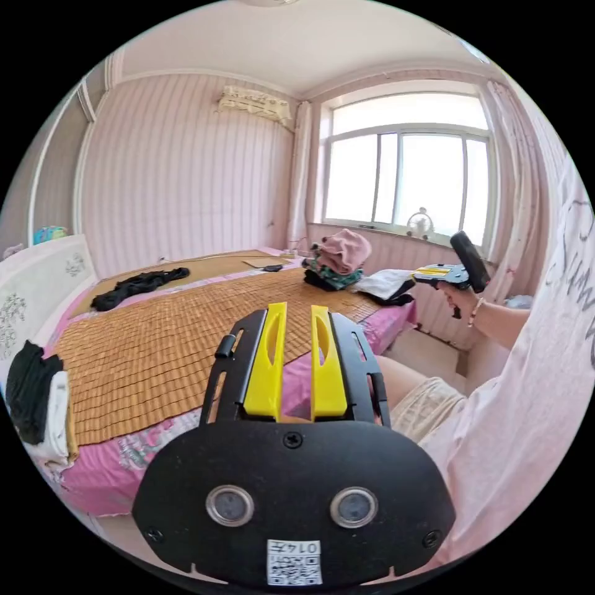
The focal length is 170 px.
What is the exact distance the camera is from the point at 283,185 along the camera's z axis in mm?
2223

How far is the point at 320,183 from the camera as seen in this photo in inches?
85.60

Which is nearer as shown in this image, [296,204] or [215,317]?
[215,317]

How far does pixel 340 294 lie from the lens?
43.59 inches

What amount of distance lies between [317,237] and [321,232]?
0.322 ft

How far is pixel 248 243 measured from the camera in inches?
89.04

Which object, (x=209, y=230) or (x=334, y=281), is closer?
(x=334, y=281)

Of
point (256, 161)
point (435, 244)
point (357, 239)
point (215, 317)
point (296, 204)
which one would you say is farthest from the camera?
point (296, 204)

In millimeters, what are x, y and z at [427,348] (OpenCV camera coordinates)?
(1362, 472, 1521)

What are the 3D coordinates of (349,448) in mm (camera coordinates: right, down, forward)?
(16, 46, 43)

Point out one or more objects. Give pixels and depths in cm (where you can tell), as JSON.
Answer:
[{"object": "white short sleeve", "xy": [387, 282], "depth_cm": 106.3}, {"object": "bamboo mat", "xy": [155, 347], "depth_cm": 54.6}, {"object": "black garment", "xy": [139, 286]}]

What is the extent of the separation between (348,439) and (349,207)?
2.578m

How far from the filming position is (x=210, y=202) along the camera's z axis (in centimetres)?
167.6

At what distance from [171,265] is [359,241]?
5.736ft

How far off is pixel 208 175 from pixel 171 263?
3.508 ft

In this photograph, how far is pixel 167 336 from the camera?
615 millimetres

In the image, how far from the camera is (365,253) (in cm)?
106.1

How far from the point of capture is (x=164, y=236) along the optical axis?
1.471 metres
